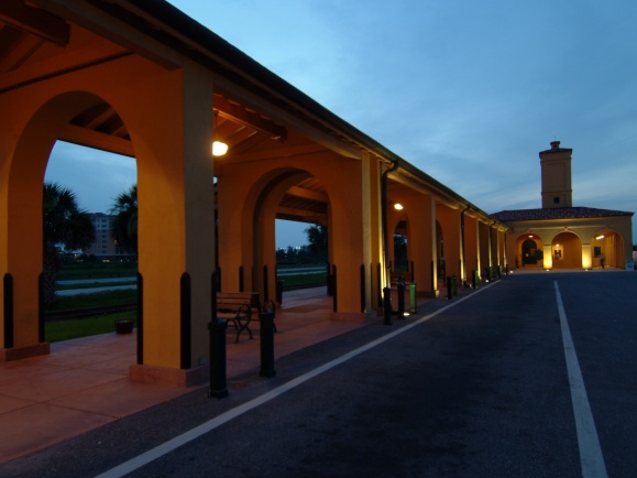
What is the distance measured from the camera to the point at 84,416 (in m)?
4.78

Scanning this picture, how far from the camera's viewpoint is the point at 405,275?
81.0 ft

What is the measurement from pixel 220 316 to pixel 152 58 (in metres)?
5.65

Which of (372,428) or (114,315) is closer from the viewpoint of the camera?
(372,428)

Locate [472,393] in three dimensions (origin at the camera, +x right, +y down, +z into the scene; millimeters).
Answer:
(1848, 1862, 5613)

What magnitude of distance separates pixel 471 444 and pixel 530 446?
0.49 m

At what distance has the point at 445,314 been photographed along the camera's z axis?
13.4 m

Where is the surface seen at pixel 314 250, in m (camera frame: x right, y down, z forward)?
(-0.76, 1.84, 72.88)

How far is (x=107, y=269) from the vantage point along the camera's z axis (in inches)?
2386

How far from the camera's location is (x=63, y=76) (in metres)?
6.95

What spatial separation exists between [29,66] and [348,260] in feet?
26.5

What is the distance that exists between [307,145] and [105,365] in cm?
734

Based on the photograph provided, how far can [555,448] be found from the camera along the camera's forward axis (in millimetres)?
3996

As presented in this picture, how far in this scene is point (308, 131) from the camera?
975cm

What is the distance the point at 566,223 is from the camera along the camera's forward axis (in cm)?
4466

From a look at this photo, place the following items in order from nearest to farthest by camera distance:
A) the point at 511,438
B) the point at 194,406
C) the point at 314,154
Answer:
1. the point at 511,438
2. the point at 194,406
3. the point at 314,154

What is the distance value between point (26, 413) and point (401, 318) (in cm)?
926

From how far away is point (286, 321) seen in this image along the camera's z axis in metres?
12.4

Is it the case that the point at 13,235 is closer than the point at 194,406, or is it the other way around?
the point at 194,406

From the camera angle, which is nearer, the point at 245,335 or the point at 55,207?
the point at 245,335

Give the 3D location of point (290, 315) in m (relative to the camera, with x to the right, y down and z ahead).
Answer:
(-0.82, 2.25, 13.55)

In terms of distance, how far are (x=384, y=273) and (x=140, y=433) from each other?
981 cm

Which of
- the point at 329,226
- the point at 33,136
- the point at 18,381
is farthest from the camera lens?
the point at 329,226
